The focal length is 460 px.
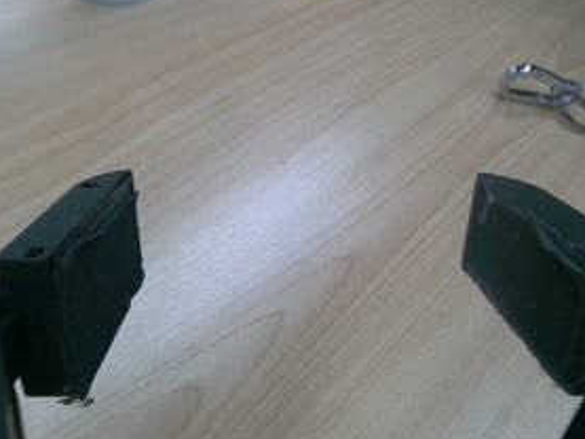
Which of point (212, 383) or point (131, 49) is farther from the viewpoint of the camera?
point (131, 49)

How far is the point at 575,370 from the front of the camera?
3.01 inches

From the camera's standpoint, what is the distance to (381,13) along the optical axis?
0.957 ft

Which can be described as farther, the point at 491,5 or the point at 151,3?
the point at 491,5

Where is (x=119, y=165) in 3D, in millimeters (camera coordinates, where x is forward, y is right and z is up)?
(194, -75, 23)

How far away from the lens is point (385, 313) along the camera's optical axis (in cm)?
18.3

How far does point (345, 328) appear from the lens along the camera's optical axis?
0.18 metres

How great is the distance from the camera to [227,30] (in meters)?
0.25

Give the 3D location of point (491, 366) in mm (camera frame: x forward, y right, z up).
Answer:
(181, 76, -57)

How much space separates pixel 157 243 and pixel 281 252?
50 millimetres

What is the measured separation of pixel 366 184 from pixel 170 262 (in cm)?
9.7

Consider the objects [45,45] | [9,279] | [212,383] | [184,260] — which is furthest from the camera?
[45,45]

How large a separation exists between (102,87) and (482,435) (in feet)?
0.71

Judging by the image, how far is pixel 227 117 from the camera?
0.22 meters

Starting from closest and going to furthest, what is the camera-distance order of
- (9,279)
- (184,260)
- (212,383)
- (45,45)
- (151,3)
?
(9,279)
(212,383)
(184,260)
(45,45)
(151,3)

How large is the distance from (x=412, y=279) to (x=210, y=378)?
0.09m

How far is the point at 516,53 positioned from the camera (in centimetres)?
29.7

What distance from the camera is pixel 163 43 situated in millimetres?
238

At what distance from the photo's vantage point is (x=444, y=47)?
0.933 feet

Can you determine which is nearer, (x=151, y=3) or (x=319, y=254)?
(x=319, y=254)

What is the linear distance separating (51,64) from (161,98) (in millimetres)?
56

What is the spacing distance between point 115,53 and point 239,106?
0.230 ft

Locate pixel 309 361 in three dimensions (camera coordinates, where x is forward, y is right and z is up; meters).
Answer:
(0.168, 0.006, -0.051)
